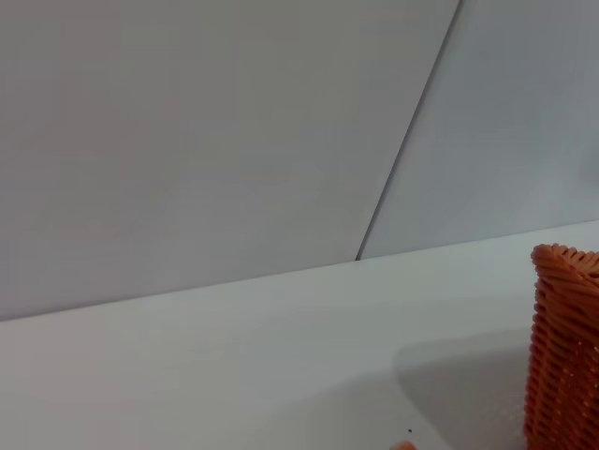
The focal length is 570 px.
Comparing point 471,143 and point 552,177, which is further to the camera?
point 552,177

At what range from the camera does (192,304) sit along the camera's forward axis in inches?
11.64

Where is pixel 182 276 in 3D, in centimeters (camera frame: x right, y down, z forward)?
(-5.7, 2.5, 29.6)

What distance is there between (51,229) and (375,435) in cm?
16.3

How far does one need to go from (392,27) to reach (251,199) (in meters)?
0.11

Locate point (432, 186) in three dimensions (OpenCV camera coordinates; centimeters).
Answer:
(9.6, -2.9, 39.4)

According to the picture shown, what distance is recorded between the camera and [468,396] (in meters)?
0.29

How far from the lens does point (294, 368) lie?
275 mm

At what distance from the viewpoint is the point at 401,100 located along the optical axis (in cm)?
32.2

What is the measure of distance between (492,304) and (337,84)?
20.1 centimetres

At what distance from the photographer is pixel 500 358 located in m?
0.34

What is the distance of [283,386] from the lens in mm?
261

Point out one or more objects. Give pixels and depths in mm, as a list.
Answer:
- basket [567, 348]: 220 mm

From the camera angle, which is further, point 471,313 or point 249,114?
point 471,313

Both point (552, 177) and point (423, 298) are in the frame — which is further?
point (552, 177)

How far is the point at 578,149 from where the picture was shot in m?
0.51

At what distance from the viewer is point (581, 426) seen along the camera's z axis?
0.23 metres

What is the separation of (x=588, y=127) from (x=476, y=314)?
8.90 inches
